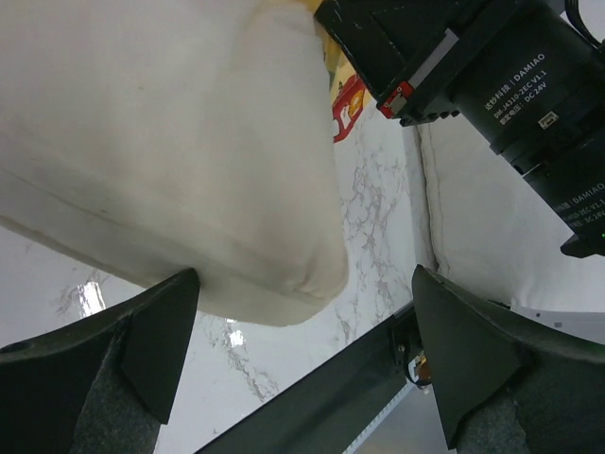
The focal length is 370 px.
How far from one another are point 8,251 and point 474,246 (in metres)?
0.556

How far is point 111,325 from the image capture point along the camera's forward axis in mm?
85

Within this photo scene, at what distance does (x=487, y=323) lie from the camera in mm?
93

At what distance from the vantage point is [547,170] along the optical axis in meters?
0.164

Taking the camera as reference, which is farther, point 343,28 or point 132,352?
point 343,28

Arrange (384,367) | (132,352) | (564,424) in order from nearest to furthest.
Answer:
1. (564,424)
2. (132,352)
3. (384,367)

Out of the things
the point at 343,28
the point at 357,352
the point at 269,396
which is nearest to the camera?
the point at 343,28

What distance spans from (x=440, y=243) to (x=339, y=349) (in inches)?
10.99

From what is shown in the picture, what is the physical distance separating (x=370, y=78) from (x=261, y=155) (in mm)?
84

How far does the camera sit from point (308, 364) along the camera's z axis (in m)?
0.401

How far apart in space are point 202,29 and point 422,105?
0.519 feet

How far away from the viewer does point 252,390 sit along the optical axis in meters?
0.342

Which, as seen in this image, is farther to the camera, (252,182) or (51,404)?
(252,182)

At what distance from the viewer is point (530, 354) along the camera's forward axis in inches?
2.94

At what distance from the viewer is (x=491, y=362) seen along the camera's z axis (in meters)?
0.089

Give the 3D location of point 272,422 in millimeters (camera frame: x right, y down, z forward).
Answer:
(-34, 187, 356)

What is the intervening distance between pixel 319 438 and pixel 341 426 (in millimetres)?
40

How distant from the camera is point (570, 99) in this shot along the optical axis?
15.2 centimetres

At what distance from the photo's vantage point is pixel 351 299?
467mm

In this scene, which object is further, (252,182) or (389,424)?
(389,424)

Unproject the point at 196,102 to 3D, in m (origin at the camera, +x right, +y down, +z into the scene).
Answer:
(-0.070, -0.078, 0.230)

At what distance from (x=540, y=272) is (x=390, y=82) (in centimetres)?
46.3

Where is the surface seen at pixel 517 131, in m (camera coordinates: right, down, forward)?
(0.094, -0.043, 0.166)
